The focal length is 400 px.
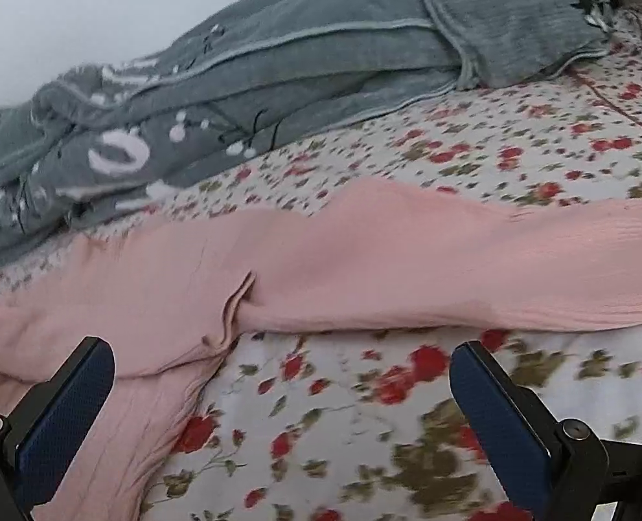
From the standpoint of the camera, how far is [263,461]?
0.486ft

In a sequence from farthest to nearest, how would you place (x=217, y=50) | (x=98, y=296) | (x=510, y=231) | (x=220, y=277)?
1. (x=217, y=50)
2. (x=98, y=296)
3. (x=220, y=277)
4. (x=510, y=231)

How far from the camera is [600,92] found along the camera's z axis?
32.3cm

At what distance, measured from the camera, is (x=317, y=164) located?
0.415 m

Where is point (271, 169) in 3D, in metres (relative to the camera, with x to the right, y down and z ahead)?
(-0.056, -0.103, 0.445)

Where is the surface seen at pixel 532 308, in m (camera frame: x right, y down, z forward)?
(0.095, 0.023, 0.161)

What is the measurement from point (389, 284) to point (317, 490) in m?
0.109

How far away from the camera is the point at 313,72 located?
431 millimetres

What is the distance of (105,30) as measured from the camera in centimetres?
66.5

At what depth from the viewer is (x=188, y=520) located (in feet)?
0.436

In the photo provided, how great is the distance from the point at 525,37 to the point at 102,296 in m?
0.526

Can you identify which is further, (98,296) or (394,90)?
(394,90)

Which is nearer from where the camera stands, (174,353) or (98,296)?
(174,353)

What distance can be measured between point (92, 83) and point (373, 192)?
584 millimetres

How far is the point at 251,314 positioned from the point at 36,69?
913mm

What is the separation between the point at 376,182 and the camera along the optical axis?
23.5 cm

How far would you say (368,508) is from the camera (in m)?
0.116

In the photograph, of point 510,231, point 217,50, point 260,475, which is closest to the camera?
point 260,475

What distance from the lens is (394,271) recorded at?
20.7cm

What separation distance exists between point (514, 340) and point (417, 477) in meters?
0.071

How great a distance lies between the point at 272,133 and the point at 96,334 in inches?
12.38

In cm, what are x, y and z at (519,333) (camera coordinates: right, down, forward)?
(8.6, 3.3, 15.6)

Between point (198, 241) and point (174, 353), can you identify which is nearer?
point (174, 353)
